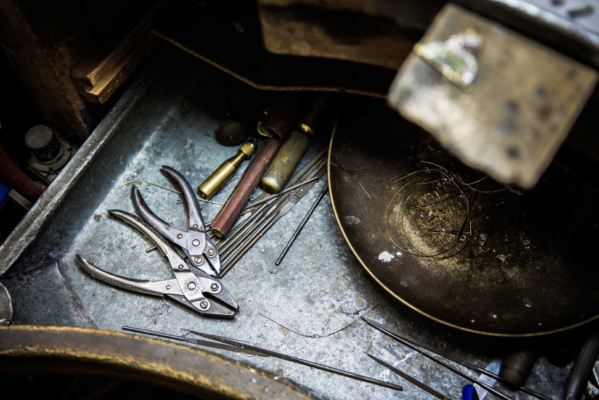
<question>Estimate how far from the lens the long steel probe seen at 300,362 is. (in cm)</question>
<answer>The depth is 53.1 cm.</answer>
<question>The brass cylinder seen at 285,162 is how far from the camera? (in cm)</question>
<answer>The camera is 58.6 cm from the brass cylinder seen at 285,162.</answer>
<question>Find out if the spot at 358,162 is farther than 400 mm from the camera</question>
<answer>yes</answer>
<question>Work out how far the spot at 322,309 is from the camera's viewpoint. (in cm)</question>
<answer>The depth is 55.8 cm.</answer>
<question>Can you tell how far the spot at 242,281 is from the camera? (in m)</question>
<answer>That's 0.565 m.</answer>
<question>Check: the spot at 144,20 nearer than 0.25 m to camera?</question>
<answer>no</answer>
